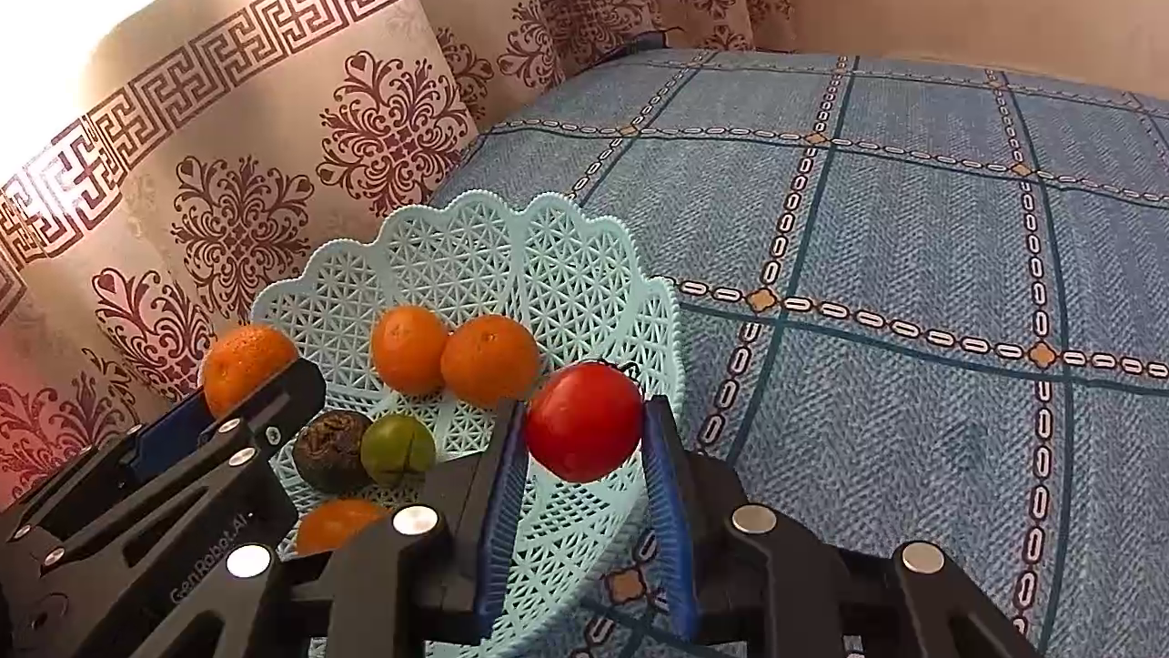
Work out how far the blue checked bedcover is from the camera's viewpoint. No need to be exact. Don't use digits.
seven inches
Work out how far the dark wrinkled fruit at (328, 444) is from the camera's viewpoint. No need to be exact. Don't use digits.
eight inches
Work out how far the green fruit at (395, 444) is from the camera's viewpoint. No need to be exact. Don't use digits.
eight inches
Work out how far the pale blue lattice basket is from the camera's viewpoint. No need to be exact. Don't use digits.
nine inches
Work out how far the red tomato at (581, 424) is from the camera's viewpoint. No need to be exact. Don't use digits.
four inches
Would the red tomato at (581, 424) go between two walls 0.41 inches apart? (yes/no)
no
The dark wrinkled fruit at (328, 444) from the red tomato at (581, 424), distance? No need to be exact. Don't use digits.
six inches
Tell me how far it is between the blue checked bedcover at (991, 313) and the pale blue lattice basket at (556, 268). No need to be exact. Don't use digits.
seven inches
